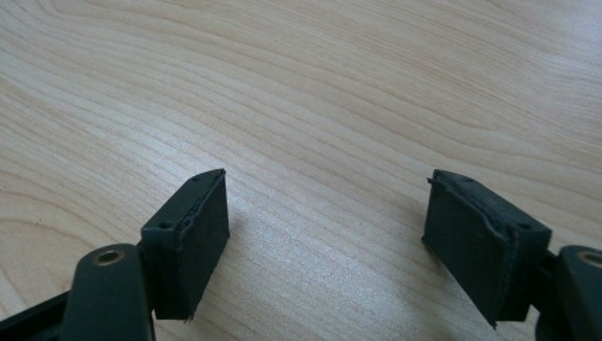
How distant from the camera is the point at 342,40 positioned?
0.154 meters

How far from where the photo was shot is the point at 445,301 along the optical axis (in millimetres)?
95

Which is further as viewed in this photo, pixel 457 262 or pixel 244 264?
pixel 244 264

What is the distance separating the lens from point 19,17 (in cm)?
16.3

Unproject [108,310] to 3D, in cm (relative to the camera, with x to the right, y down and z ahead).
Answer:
(-3.1, 2.3, 5.0)

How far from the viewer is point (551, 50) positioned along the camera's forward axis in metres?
0.150

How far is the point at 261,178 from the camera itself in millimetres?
116

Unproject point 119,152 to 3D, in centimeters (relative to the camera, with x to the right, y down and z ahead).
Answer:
(-7.1, -0.7, 12.1)

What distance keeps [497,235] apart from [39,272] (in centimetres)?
13.1

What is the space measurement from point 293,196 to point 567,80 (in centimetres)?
13.7

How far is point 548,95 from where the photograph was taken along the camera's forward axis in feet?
0.444

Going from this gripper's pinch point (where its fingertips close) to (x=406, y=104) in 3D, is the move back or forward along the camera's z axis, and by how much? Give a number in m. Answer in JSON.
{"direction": "forward", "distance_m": 0.021}

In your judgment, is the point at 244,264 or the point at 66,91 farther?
the point at 66,91

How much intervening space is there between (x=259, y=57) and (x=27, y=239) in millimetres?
115

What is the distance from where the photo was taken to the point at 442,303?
9.5 cm

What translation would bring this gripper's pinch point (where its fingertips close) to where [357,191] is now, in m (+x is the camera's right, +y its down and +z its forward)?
(0.012, 0.001, 0.001)

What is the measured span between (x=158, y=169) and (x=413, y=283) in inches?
3.90

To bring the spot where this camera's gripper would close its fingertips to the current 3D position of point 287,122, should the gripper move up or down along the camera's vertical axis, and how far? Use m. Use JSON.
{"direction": "up", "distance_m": 0.026}

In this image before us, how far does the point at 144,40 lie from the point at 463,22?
0.541ft

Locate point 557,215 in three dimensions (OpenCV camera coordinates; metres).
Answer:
(0.091, 0.016, 0.108)

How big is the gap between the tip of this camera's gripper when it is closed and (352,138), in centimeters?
2.6

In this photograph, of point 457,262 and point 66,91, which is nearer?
point 457,262

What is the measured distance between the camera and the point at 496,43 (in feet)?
0.501

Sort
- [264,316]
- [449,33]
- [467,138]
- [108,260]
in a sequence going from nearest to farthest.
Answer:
[108,260] → [264,316] → [467,138] → [449,33]

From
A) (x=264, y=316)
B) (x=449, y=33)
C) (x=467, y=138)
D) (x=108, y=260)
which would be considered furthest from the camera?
(x=449, y=33)

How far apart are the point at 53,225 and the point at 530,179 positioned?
0.173 metres

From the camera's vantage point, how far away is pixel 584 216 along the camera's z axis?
0.108 meters
